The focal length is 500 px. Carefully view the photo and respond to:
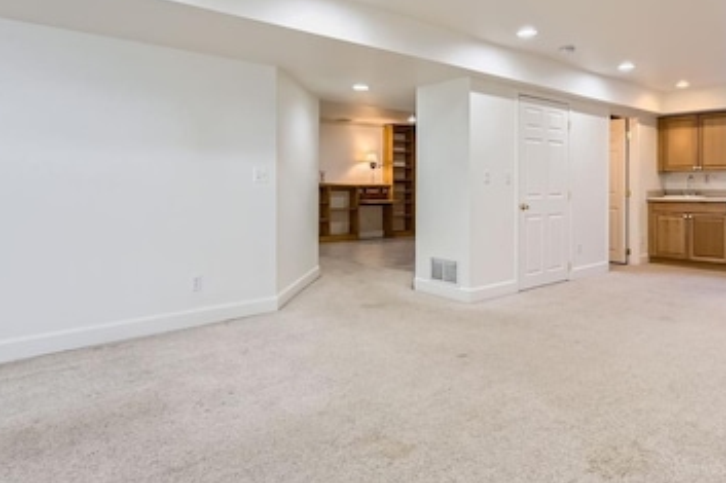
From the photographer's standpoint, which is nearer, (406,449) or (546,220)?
(406,449)

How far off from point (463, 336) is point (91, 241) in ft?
9.13

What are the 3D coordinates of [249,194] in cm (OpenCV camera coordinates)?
(-94, -44, 449)

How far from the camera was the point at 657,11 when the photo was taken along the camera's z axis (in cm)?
343

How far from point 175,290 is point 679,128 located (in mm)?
6876

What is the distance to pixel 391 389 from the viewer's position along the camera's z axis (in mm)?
2912

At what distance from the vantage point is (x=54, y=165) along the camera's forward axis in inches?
144

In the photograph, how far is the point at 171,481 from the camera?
2163 millimetres

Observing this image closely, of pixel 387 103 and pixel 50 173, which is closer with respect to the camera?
pixel 50 173

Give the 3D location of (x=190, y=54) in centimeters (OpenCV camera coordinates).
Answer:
(-134, -151, 403)

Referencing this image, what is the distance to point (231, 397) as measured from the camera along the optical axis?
2.92m

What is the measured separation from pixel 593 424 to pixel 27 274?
360 cm

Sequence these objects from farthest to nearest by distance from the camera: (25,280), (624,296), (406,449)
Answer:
(624,296), (25,280), (406,449)

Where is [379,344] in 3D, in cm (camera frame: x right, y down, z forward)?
(15, 71, 370)

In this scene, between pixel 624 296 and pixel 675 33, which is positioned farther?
pixel 624 296

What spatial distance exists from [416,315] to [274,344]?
128 centimetres

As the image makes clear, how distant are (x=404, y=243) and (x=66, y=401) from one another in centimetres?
697

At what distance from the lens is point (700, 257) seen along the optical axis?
21.2 feet

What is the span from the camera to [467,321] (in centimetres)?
421

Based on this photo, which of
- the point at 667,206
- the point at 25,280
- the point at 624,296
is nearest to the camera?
the point at 25,280

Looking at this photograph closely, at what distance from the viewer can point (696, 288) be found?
17.2 feet

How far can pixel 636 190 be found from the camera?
6.82 meters

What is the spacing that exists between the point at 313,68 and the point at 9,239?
2598 mm
